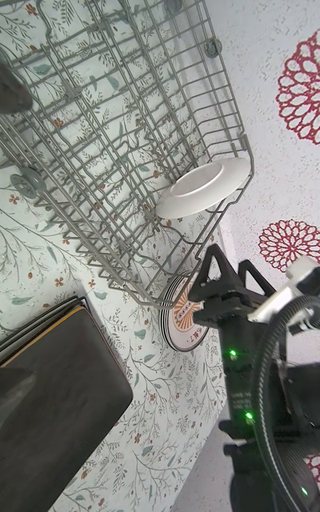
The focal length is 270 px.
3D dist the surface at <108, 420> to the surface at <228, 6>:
77.3 cm.
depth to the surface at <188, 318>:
61.6 cm.
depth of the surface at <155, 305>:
42.5 cm.
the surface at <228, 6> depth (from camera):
50.0 cm.
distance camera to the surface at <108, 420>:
42.4 cm.
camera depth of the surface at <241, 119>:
57.6 cm.
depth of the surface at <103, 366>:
40.6 cm.
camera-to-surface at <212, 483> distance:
72.9 cm.
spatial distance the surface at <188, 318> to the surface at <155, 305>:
21.2 cm.
